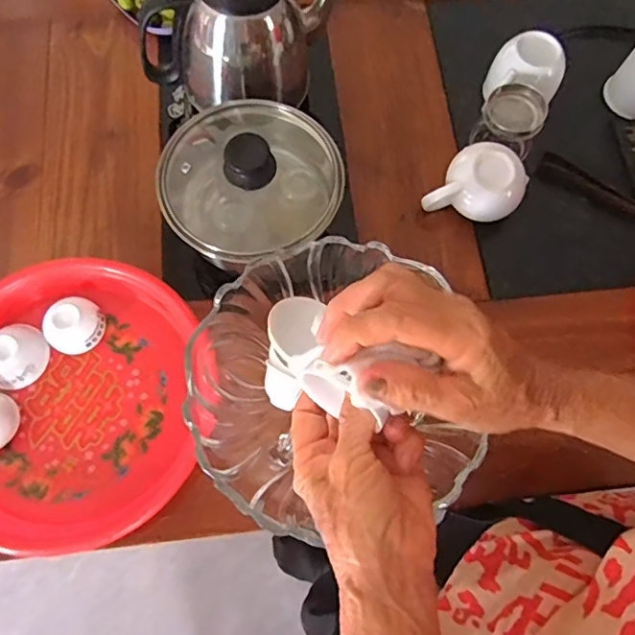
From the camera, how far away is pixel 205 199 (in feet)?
1.80

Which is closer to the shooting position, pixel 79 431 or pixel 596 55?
pixel 79 431

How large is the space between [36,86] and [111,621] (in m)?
1.00

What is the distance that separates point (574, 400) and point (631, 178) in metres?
0.41

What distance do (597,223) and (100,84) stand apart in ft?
1.87

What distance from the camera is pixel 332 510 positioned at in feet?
0.93

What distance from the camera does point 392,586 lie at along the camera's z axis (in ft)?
0.88

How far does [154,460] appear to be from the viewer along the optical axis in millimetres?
489

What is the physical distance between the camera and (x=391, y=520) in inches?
10.86

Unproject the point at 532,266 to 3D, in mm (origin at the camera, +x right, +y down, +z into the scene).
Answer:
(223, -53, 570)

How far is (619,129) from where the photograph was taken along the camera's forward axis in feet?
2.03

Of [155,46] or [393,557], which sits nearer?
[393,557]

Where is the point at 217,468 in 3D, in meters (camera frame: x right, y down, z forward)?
(-0.074, 0.111, 0.404)

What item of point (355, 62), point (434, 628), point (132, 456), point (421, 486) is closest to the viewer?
point (434, 628)

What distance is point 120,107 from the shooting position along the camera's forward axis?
2.005 ft

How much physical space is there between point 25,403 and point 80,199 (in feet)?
0.70

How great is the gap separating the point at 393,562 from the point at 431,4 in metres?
0.64

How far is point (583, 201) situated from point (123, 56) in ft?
1.77

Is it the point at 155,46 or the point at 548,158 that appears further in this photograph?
the point at 155,46

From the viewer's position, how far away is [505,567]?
39.0 centimetres

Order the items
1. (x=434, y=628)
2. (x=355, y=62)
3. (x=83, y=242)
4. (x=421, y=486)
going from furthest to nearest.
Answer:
(x=355, y=62)
(x=83, y=242)
(x=421, y=486)
(x=434, y=628)

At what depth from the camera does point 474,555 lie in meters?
0.42

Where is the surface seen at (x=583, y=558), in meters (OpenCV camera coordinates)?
(0.168, 0.152, 0.347)
